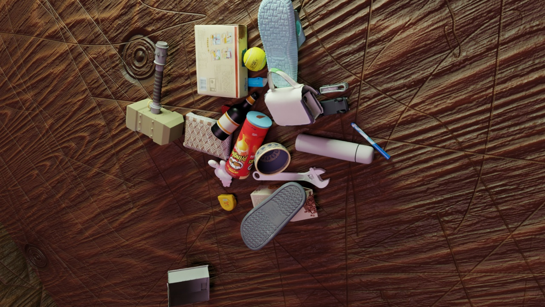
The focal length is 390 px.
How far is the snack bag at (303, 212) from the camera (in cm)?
126.6
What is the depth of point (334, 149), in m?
1.096
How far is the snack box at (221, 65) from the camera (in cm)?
117.0
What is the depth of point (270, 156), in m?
1.185
